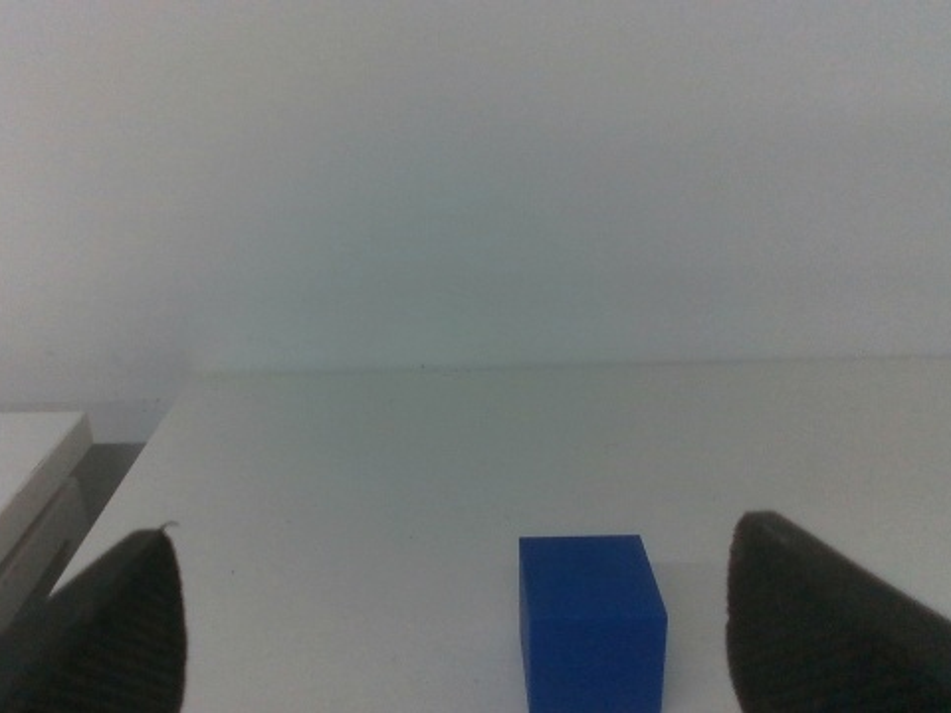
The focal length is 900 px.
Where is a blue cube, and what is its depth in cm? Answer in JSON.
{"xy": [591, 605], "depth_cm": 32.2}
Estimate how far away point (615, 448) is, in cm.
53.3
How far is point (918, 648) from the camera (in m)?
0.081
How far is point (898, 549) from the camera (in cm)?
43.3
